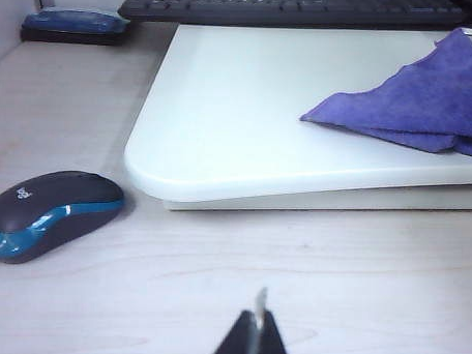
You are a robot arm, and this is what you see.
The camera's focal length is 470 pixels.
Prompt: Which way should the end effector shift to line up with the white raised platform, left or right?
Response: The answer is left.

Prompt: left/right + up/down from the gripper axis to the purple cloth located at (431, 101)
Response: The gripper should go 4.2 inches right and 2.9 inches down.

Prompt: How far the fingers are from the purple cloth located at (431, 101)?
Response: It's 11.9 inches.

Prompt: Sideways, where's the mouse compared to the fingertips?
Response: Something like 6.5 inches left.

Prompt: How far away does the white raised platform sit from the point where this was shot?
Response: Maybe 13.4 inches.

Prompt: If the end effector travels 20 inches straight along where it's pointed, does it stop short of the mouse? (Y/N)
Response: N

